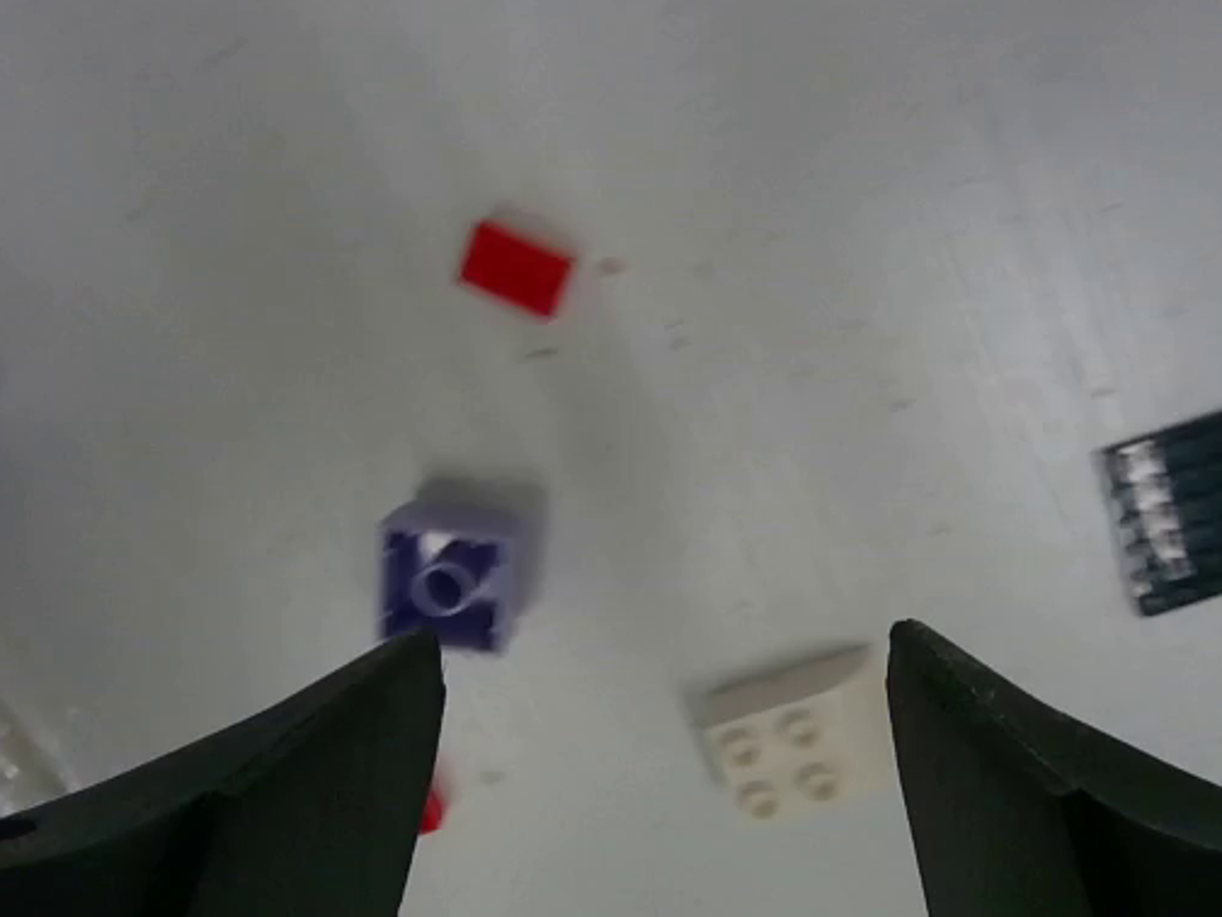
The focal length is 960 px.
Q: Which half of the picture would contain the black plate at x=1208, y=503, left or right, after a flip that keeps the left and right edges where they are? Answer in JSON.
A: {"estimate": "right"}
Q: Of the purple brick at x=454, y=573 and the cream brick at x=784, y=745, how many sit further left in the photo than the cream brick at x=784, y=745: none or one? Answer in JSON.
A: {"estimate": "one"}
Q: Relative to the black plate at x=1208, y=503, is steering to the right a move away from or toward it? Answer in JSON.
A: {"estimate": "toward"}
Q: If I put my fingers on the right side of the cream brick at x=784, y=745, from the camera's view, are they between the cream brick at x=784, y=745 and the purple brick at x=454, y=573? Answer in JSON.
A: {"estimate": "no"}
